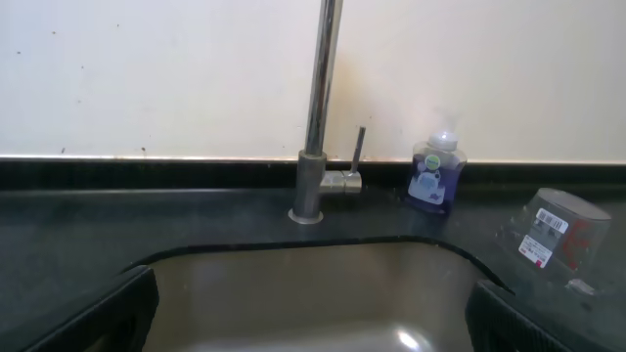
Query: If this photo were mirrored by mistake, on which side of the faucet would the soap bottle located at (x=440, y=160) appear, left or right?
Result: Left
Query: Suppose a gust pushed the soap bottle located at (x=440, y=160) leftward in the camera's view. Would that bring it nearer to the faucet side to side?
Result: Yes
